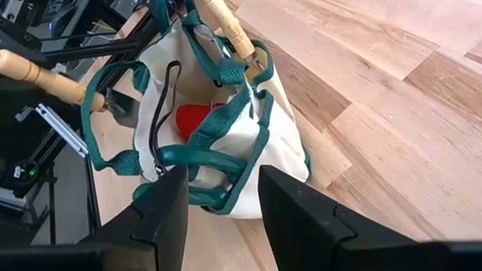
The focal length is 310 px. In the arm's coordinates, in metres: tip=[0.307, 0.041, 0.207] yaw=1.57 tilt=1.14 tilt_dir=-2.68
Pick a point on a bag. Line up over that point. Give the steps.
Bag: at (222, 141)
Going straight down, the gripper lands at: (406, 259)
Offset right in the image ≈ -0.066 m
Offset up in the image ≈ 0.075 m
Image right, in the arm's axes = (cos(yaw), sin(yaw)) = (cos(1.57), sin(1.57)) = (0.001, 1.000)
Image up, in the arm's axes = (-sin(yaw), cos(yaw)) = (-1.000, 0.001)
Move = offset right * image right + offset up * image up = -0.066 * (0.001, 1.000) + 0.075 * (-1.000, 0.001) = (-0.075, -0.066) m
Goal = tip + move = (0.307, 0.041) + (-0.075, -0.066) = (0.232, -0.025) m
Distance to move = sqrt((-0.075)^2 + (-0.066)^2) = 0.100 m
Lined up already (within 0.02 m)? 0.100 >= 0.02, so no
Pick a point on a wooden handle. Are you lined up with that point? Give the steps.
Wooden handle: at (11, 65)
Going straight down, the gripper lands at: (406, 259)
Offset right in the image ≈ -0.143 m
Offset up in the image ≈ 0.109 m
Image right, in the arm's axes = (cos(yaw), sin(yaw)) = (cos(1.57), sin(1.57)) = (0.001, 1.000)
Image up, in the arm's axes = (-sin(yaw), cos(yaw)) = (-1.000, 0.001)
Move = offset right * image right + offset up * image up = -0.143 * (0.001, 1.000) + 0.109 * (-1.000, 0.001) = (-0.109, -0.143) m
Goal = tip + move = (0.307, 0.041) + (-0.109, -0.143) = (0.198, -0.102) m
Distance to move = sqrt((-0.109)^2 + (-0.143)^2) = 0.180 m
Lined up (within 0.02 m)? 0.180 >= 0.02, so no
